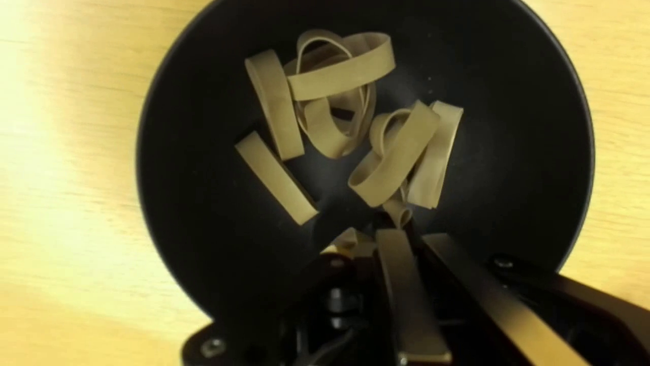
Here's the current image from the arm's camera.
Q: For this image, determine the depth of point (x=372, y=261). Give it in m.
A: Approximately 0.126 m.
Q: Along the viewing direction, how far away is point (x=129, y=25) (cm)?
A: Approximately 18.7 cm.
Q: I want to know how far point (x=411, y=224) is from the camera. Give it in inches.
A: Approximately 6.2 in.
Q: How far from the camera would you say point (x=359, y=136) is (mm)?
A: Approximately 186 mm.
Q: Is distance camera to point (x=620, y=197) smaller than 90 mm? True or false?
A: False.
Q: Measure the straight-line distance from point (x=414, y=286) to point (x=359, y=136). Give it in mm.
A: Approximately 101 mm.
